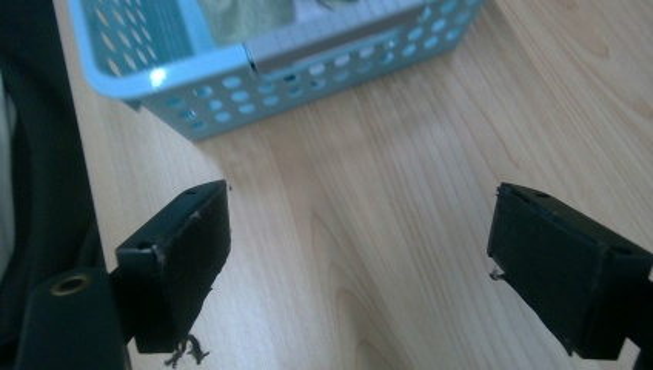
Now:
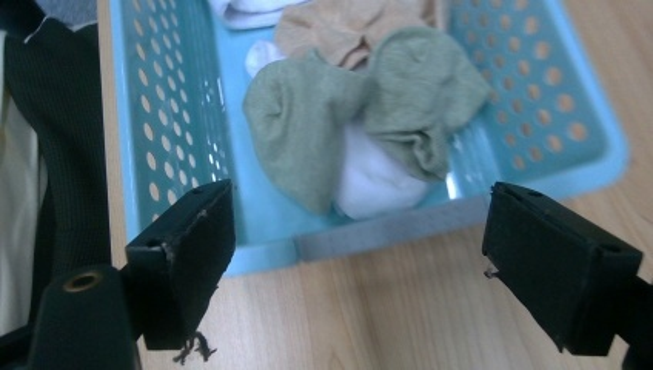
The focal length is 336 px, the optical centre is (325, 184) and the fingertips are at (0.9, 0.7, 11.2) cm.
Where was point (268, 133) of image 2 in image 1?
[218, 3]
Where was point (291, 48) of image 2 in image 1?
out of view
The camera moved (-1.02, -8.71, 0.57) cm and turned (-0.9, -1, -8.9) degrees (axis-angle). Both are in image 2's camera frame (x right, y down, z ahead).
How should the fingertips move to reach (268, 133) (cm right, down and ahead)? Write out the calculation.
Same point in image 1: (218, 3)
Lens distortion: small
Without the rotation = (218, 3) rotated by (0.9, 1, 8.9) degrees = (253, -17)
Shift in y = -17 - 133 = -150 px
Pixels from centre = -17 - 184 = -201 px
Depth = (focal length * move down - pixels from centre * move ahead) / shift = (336 * (-8.71) - (-201) * 0.57) / (-150) = (-2926.56 - (-114.57)) / (-150) = -2811.99 / (-150) = 18.7 cm
Right of the camera = (x - centre x) * depth / focal length = (268 - 325) * 18.7 / 336 = -3.2 cm
Down from the camera = (y - centre y) * depth / focal length = (133 - 184) * 18.7 / 336 = -2.8 cm
From the fingertips = (right, down, depth) - fingertips = (-3.2, -2.8, 18.7) - (0.9, 0.7, 11.2) = (-4.1, -3.5, 7.5) cm
Between the fingers? no
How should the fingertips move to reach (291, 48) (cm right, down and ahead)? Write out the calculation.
Same point in image 1: out of view, so can't triangulate
Estimated depth ~ 21.9 cm
Right of the camera = (x - centre x) * depth / focal length = (291 - 325) * 21.9 / 336 = -2.2 cm
Down from the camera = (y - centre y) * depth / focal length = (48 - 184) * 21.9 / 336 = -8.9 cm
From the fingertips = (right, down, depth) - fingertips = (-2.2, -8.9, 21.9) - (0.9, 0.7, 11.2) = (-3.1, -9.6, 10.7) cm
Between the fingers? no
